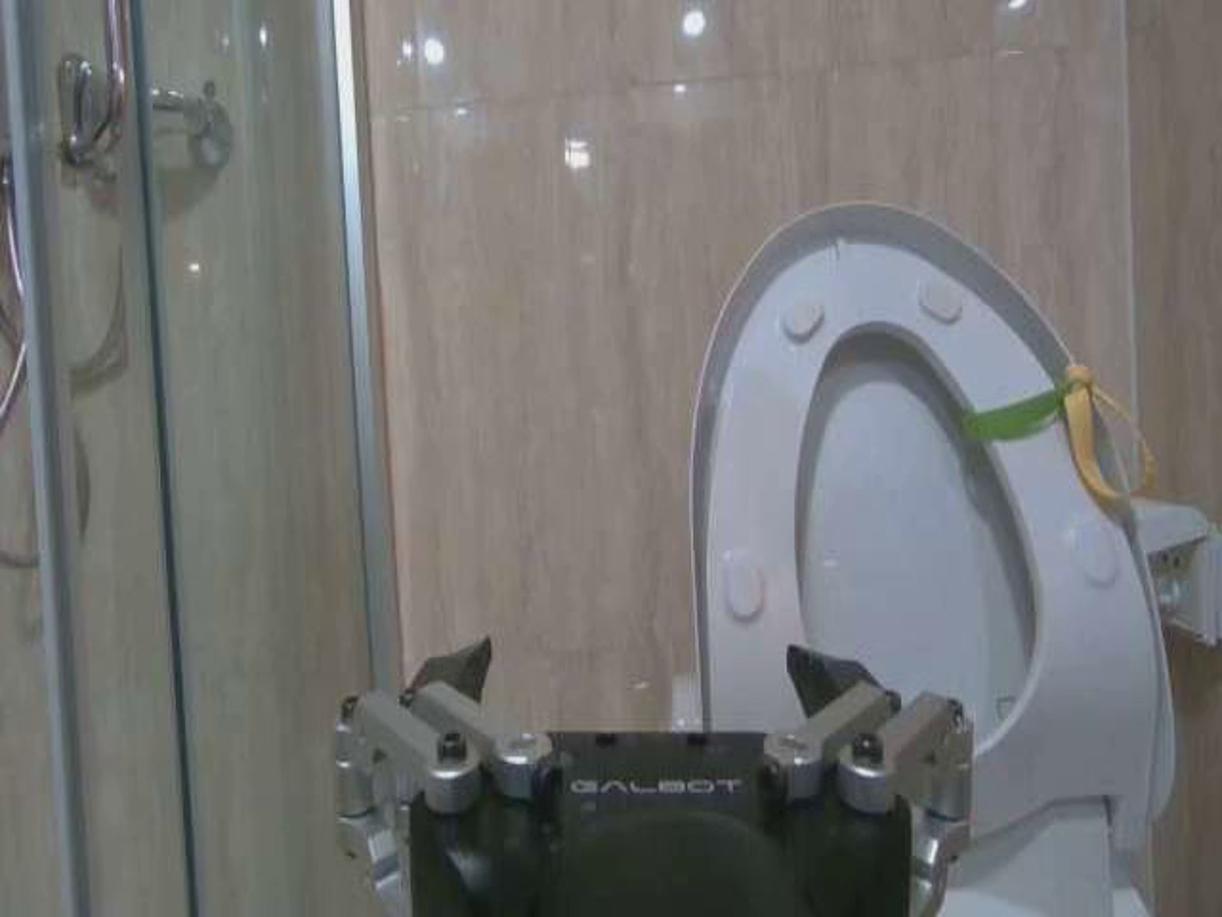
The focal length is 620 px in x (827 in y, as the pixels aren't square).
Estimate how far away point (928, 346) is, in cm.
56.7
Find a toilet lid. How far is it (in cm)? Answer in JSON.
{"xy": [881, 539], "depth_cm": 59.3}
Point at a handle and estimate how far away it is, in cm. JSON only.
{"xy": [90, 134], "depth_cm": 46.0}
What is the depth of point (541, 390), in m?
0.863
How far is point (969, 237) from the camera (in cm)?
83.9
